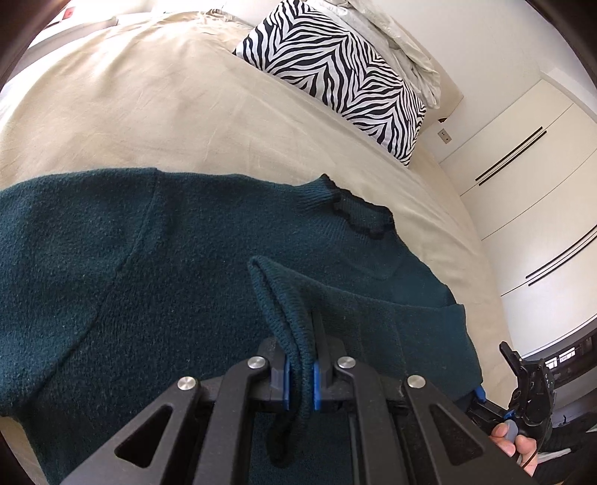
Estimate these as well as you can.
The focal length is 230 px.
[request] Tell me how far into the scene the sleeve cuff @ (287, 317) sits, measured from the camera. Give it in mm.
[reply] 97 mm.
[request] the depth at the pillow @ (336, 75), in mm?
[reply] 436 mm.
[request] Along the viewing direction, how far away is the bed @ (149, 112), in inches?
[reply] 6.1 in.
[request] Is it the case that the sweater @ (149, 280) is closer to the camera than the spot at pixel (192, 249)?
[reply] Yes.
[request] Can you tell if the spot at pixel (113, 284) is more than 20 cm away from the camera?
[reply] No.
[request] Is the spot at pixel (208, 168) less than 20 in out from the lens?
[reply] Yes.
